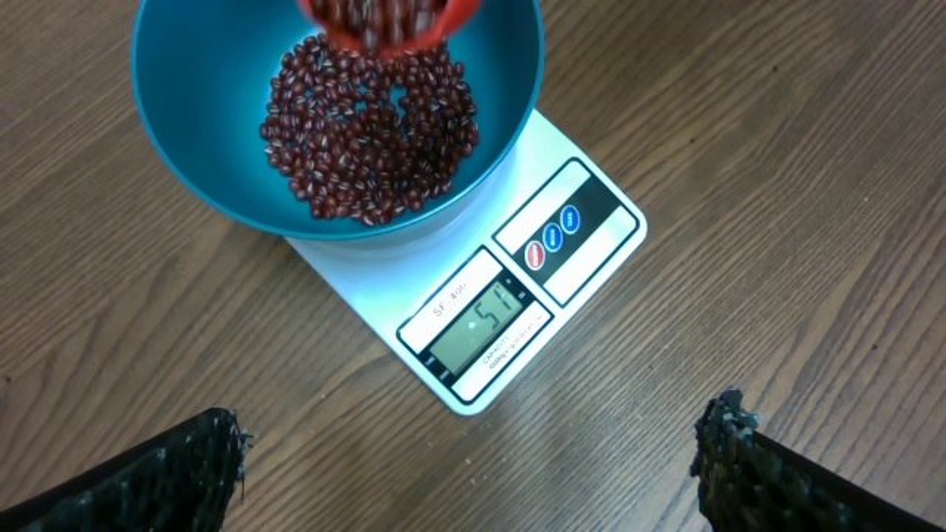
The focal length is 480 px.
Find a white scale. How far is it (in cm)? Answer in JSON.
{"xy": [470, 282], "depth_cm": 26.0}
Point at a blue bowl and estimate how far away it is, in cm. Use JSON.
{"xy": [212, 45], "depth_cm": 22.9}
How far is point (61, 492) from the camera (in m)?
0.062
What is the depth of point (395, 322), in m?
0.254
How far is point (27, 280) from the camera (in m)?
0.278
